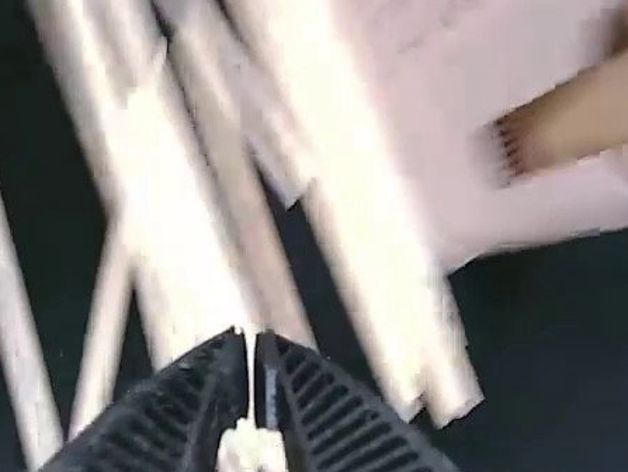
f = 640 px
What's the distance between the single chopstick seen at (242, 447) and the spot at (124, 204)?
Roughly 3.8 in in a straight line.
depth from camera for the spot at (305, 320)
Maybe 9.7 in.
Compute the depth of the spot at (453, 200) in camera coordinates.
Somewhere near 9.5 in.
